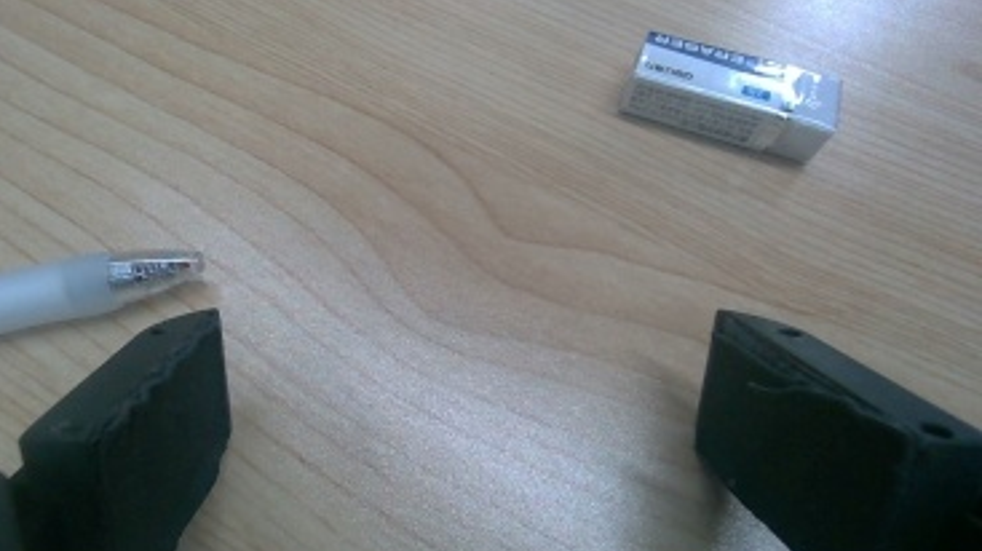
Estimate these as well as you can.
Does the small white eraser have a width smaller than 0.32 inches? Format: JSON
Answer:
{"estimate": false}
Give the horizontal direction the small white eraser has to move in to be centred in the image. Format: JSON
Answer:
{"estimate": "left"}
